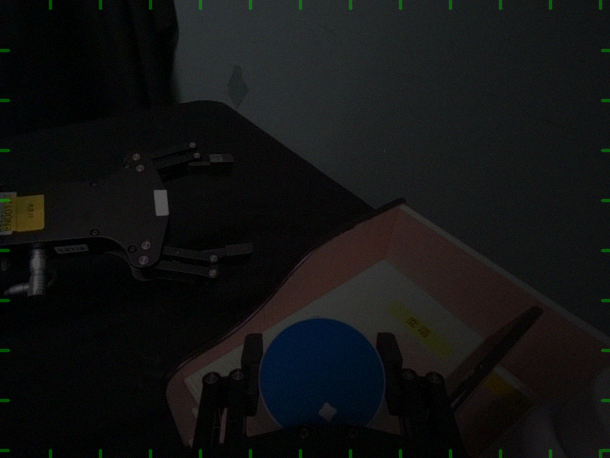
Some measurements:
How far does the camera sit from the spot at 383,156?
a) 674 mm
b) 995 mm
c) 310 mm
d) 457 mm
d

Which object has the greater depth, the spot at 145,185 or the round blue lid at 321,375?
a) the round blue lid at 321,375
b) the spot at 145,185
b

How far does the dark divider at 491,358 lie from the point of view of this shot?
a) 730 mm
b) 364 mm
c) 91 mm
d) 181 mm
d

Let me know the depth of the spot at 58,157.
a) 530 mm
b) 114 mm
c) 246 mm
a

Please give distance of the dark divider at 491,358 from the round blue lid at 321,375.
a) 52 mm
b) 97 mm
b

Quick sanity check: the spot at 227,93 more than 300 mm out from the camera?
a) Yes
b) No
a

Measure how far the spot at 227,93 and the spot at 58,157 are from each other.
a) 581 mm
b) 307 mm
b

